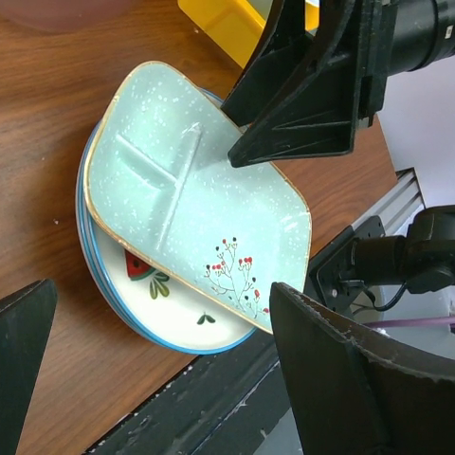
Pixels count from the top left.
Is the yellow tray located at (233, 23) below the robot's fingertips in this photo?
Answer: No
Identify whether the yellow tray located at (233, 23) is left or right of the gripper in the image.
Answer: Right
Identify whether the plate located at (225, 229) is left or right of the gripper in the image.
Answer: Right
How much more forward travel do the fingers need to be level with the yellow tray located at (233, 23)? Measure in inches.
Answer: Around 12.0 in
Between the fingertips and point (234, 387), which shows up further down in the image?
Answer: Point (234, 387)
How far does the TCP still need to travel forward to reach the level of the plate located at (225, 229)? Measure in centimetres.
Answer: Around 11.4 cm
